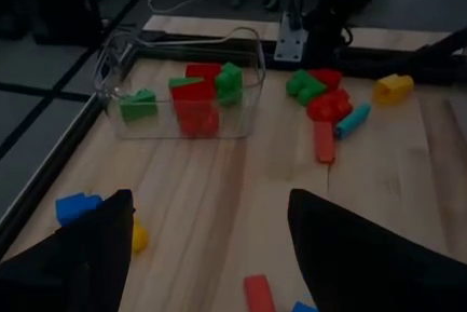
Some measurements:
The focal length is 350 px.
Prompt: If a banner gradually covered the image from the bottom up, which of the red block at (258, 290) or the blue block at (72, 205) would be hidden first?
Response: the red block

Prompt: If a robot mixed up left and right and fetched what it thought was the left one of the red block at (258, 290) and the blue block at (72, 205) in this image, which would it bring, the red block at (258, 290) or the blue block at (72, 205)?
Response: the red block

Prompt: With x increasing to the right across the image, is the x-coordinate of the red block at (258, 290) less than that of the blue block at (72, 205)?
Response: no

